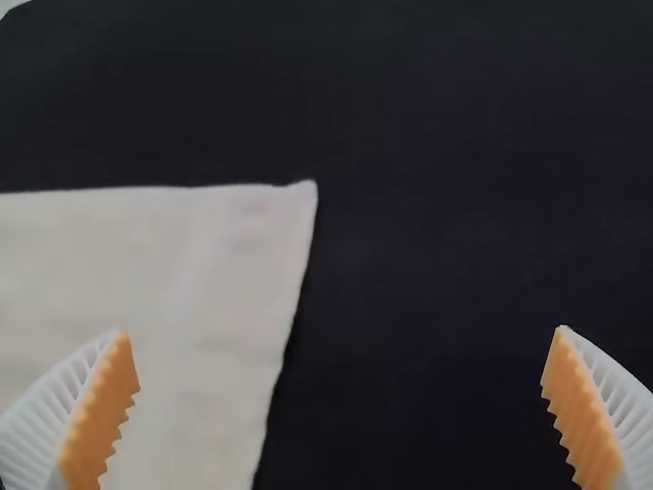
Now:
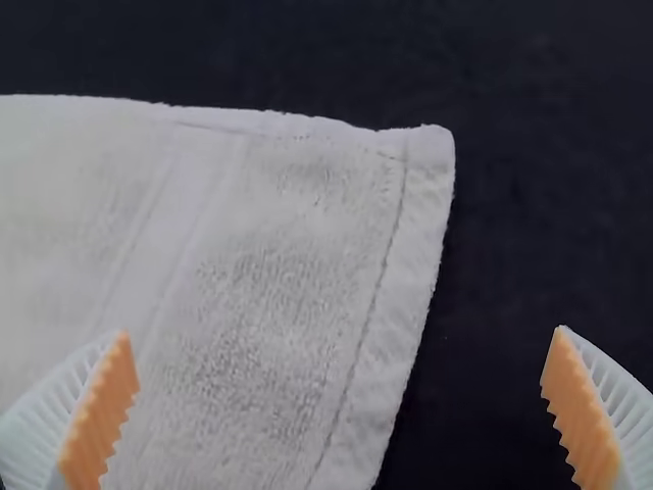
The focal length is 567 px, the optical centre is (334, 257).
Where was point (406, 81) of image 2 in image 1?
[295, 163]
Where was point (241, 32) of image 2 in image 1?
[212, 147]
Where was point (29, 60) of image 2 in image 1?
[84, 170]
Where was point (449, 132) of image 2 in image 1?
[315, 183]
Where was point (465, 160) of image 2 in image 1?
[323, 195]
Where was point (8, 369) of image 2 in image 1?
[119, 321]
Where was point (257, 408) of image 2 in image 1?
[243, 306]
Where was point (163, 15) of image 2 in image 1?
[166, 140]
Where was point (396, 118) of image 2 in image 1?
[291, 182]
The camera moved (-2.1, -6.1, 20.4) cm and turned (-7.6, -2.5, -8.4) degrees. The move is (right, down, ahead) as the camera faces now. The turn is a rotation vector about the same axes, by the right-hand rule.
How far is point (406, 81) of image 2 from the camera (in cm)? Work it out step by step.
Same point in image 1: (295, 163)
Lens distortion: too large to triangulate
Estimated depth ~ 18.5 cm
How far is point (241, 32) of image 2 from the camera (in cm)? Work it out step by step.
Same point in image 1: (212, 147)
Lens distortion: too large to triangulate
Estimated depth ~ 21.3 cm
